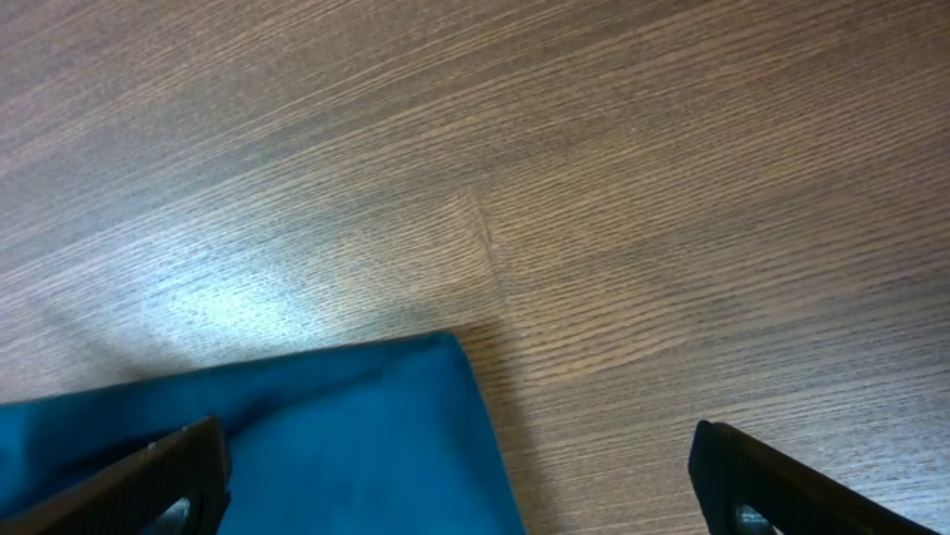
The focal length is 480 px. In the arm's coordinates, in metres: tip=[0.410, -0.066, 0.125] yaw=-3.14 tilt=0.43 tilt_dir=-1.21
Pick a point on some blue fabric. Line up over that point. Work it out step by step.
Blue fabric: pixel (361, 437)
Spot straight below the gripper: (516, 331)
Gap right in the image ≈ -0.077 m
Gap up in the image ≈ -0.056 m
Image right, in the arm's axes = (cos(yaw), sin(yaw)) = (cos(-3.14), sin(-3.14)) = (-1.000, -0.002)
Image up, in the arm's axes = (-sin(yaw), cos(yaw)) = (0.002, -1.000)
Move = gap right · image right + gap up · image up = -0.077 · (-1.000, -0.002) + (-0.056) · (0.002, -1.000) = (0.077, 0.056) m
Target = tip + move = (0.410, -0.066) + (0.077, 0.056) = (0.487, -0.010) m
Distance to move = √(0.077² + 0.056²) = 0.095 m
Lined up already (within 0.02 m)? 0.095 ≥ 0.02, so no
